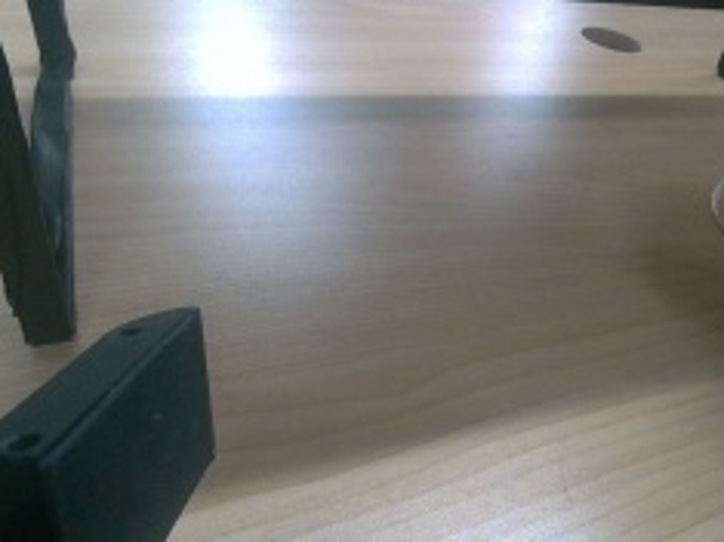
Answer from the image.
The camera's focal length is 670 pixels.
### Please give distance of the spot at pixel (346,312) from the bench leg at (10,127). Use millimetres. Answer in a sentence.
The direct distance between the spot at pixel (346,312) and the bench leg at (10,127) works out to 88 mm.

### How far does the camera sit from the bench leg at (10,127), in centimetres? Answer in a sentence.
The depth of the bench leg at (10,127) is 12.2 cm.

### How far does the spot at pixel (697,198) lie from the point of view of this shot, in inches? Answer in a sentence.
Relative to the camera, the spot at pixel (697,198) sits at a depth of 9.9 in.

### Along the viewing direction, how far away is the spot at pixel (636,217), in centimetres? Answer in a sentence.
The depth of the spot at pixel (636,217) is 23.6 cm.

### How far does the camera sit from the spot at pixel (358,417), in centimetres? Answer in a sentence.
From where the picture was taken, the spot at pixel (358,417) is about 15.3 cm away.

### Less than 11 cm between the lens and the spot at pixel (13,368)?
no

